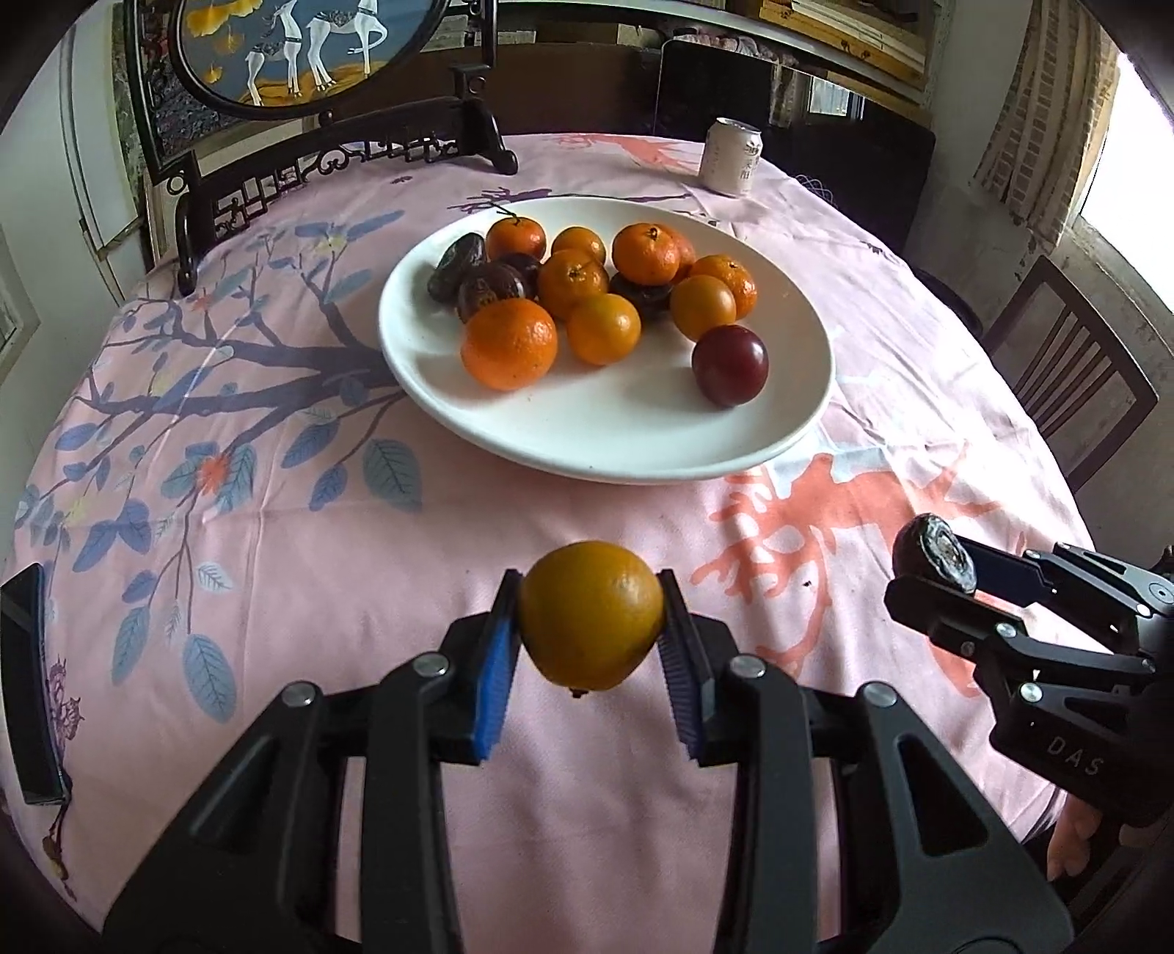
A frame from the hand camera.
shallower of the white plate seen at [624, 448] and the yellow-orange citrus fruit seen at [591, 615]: the yellow-orange citrus fruit
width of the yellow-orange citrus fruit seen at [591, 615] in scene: 3.3 centimeters
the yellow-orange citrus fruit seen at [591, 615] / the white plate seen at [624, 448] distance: 11.6 centimeters
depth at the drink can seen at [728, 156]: 39.4 centimeters
